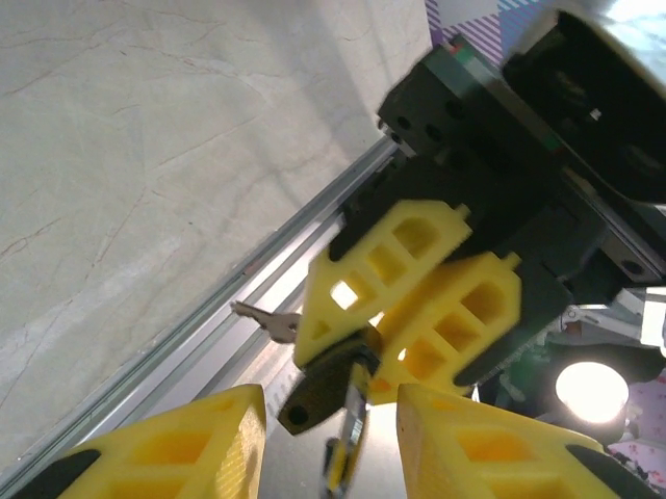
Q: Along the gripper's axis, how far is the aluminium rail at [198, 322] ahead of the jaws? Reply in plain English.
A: Around 17.2 cm forward.
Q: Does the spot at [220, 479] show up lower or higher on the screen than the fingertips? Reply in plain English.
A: In the photo, the spot at [220, 479] appears lower than the fingertips.
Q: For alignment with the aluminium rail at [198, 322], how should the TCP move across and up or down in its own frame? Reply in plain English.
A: Move 9.3 cm to the left and 10.2 cm down.
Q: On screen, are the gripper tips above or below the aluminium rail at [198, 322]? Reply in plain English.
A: The gripper tips appear below the aluminium rail at [198, 322] in the photo.
